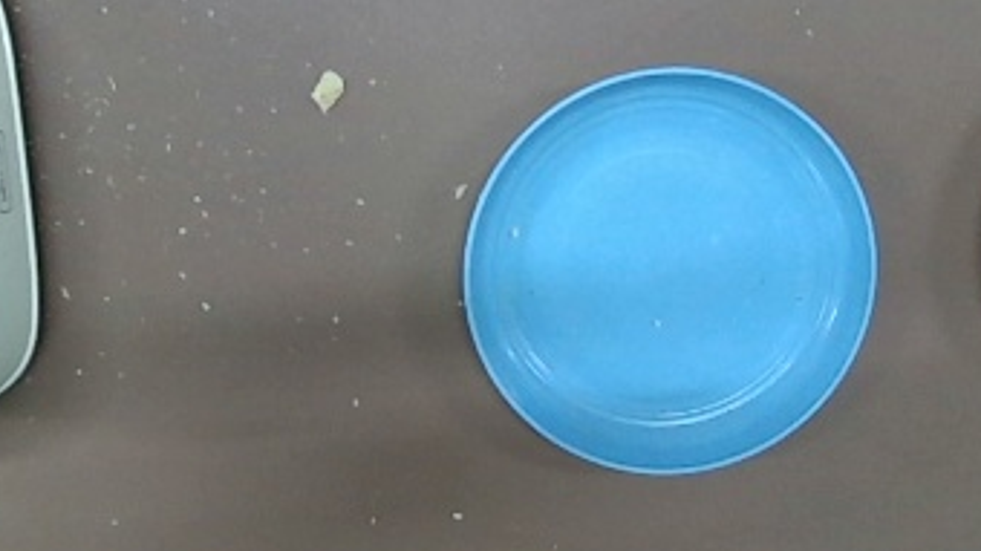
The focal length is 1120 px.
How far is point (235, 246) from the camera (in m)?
0.554
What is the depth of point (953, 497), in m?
0.576
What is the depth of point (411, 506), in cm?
57.3
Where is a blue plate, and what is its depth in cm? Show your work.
Pixel: (673, 235)
Edges: (465, 271), (875, 271)
Apparent span = 875 - 465 = 410 px
True span: about 19.8 cm
Distance = focal length * true span / apparent span = 1120 * 19.8 / 410 = 54.1 cm
